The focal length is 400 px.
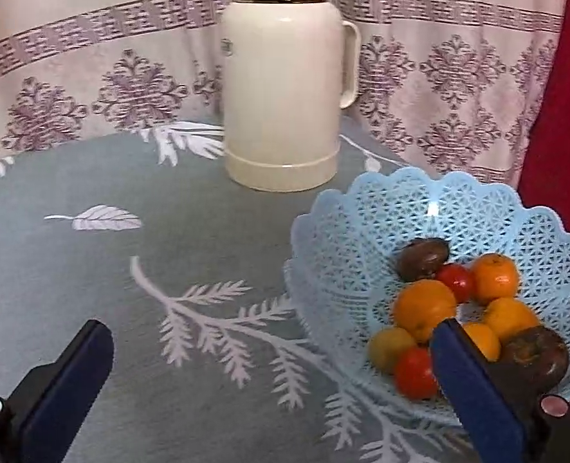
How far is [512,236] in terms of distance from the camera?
0.912ft

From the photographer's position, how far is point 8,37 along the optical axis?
0.396m

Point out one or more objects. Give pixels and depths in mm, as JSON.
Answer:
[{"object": "grey-blue leaf-print tablecloth", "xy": [157, 404], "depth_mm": 204}, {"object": "cream thermos jug", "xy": [282, 69], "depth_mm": 330}, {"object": "light blue lattice basket", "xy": [433, 204], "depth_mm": 307}]

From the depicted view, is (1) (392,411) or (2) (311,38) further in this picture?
(2) (311,38)

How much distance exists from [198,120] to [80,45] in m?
0.213

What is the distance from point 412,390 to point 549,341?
81 millimetres

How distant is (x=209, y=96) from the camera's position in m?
0.568

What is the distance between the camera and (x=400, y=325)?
0.224 meters

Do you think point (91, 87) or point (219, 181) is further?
point (91, 87)

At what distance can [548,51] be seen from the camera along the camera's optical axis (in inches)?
31.49

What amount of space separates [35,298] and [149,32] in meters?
0.395

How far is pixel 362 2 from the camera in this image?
525 mm

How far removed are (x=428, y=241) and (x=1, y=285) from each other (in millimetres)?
340

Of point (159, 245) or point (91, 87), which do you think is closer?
point (159, 245)

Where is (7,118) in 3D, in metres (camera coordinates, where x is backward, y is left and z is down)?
(-0.441, 0.390, -0.155)

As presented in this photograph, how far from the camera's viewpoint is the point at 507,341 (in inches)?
7.80

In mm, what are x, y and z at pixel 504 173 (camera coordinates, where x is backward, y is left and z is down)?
(-905, -570, -144)

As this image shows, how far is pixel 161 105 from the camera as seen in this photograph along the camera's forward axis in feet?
1.793
